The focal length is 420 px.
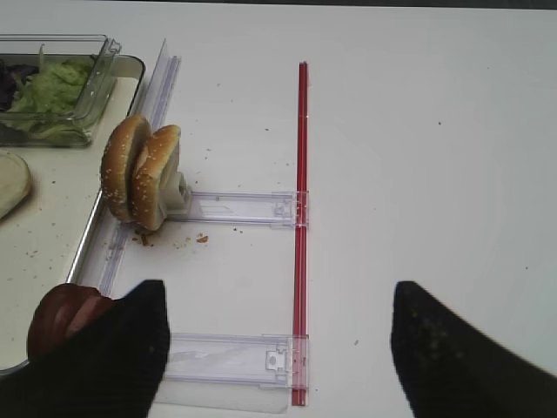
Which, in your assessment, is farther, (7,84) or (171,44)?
(171,44)

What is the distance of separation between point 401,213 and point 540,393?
33.7 cm

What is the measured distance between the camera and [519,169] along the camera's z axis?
427 mm

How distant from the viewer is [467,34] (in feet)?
1.846

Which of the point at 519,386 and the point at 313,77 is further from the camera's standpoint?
the point at 313,77

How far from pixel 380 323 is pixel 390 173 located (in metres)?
0.155

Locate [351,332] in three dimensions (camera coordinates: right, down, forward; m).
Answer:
(0.054, 0.106, 0.331)

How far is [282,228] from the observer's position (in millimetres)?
387

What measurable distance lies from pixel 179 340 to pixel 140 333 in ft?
0.814

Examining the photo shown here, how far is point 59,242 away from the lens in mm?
371

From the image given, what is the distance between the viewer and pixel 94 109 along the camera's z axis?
44.2 cm

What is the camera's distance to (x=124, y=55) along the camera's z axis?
49.9cm

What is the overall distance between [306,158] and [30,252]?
0.868ft

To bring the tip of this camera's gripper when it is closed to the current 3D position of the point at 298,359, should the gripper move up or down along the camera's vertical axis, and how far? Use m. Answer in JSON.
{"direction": "down", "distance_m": 0.089}

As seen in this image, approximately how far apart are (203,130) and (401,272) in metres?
0.252

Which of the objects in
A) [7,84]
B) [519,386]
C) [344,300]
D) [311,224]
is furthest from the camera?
[7,84]

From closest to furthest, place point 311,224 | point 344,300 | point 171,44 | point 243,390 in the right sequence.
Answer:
point 243,390 → point 344,300 → point 311,224 → point 171,44

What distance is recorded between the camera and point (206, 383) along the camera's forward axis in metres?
0.309

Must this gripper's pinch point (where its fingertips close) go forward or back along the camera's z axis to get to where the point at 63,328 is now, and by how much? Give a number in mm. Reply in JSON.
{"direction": "forward", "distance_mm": 145}

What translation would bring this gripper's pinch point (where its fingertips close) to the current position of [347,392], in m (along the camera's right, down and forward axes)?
(0.048, 0.107, 0.186)

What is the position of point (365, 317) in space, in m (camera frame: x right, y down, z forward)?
(0.067, 0.096, 0.338)

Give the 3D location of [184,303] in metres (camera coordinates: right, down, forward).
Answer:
(-0.079, 0.088, 0.347)

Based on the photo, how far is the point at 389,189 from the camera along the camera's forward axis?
16.26 inches

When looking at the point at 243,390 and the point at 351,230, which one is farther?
the point at 351,230

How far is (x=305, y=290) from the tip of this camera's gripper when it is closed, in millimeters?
237

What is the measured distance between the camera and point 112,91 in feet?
1.596

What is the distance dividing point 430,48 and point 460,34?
0.054m
